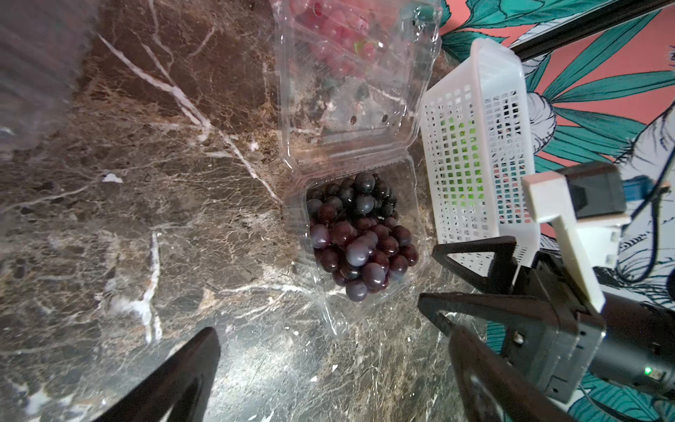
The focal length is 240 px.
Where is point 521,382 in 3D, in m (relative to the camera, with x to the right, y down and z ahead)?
(0.052, 0.046, 0.065)

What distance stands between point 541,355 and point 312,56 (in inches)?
11.69

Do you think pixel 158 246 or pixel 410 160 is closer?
pixel 158 246

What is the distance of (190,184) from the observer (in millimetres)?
182

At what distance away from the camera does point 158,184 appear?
0.169 m

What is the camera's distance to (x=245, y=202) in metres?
0.208

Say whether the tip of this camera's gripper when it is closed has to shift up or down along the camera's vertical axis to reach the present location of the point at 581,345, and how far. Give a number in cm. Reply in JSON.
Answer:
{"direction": "down", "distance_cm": 2.4}

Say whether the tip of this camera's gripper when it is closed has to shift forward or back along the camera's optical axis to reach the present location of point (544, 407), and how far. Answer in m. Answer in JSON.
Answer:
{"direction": "back", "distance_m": 0.037}

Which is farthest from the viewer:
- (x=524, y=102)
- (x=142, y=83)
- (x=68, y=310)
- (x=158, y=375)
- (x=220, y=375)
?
(x=524, y=102)

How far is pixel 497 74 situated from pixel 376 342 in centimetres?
48.4

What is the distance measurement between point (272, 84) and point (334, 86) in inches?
3.27

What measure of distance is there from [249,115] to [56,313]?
0.579ft

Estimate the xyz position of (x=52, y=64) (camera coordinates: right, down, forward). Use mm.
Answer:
(-164, -77, 138)

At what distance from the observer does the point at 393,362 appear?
33.1cm

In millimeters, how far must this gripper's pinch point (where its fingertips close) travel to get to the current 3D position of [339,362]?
209

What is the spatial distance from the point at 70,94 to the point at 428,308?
0.268 metres

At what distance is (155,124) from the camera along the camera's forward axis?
0.169 m

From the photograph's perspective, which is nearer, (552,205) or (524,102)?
(552,205)

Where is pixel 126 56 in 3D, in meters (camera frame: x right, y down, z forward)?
(-0.139, -0.094, 0.160)

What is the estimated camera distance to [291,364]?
0.756 ft

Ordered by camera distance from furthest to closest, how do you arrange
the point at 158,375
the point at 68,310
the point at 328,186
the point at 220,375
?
1. the point at 328,186
2. the point at 220,375
3. the point at 68,310
4. the point at 158,375

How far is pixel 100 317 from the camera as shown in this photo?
14.7cm

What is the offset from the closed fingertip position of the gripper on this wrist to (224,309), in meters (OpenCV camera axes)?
(-0.088, 0.030, 0.099)

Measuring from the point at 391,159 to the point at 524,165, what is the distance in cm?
32.4

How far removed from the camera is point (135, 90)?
0.163 metres

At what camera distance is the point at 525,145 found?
46.6cm

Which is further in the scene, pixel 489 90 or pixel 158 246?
pixel 489 90
